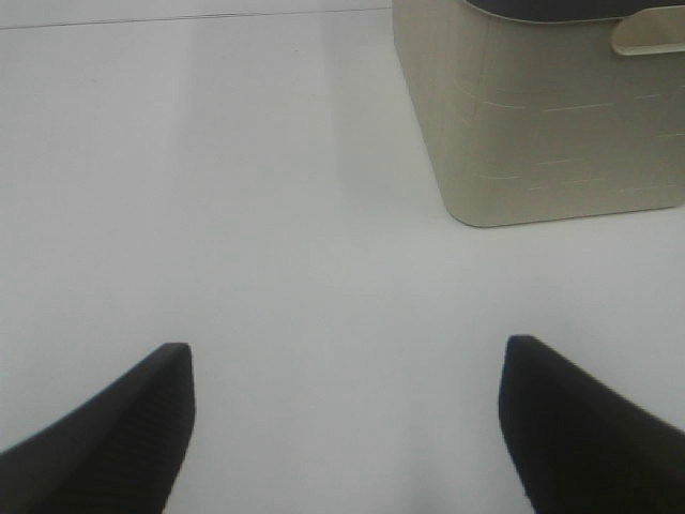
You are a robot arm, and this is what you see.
what correction lines the end effector up with the beige bin near (550, 102)? horizontal and vertical Right 133 mm, up 32 mm.
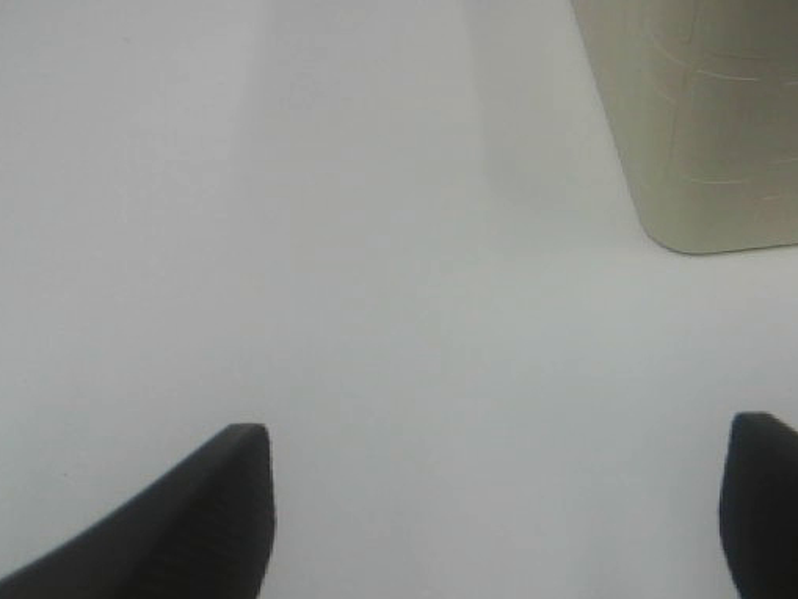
what correction lines the end effector up with the beige bin near (792, 69)? horizontal and vertical Right 131 mm, up 33 mm.
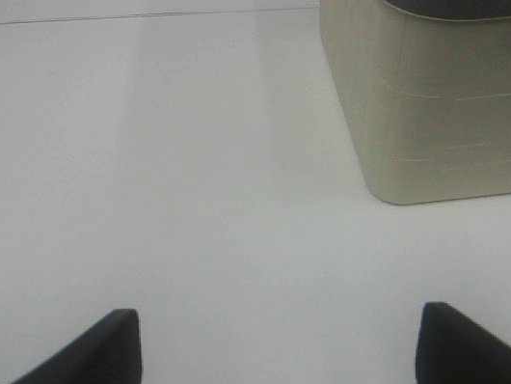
what correction lines the end effector up with the beige bin near (460, 91)? horizontal and vertical Right 131 mm, up 33 mm.
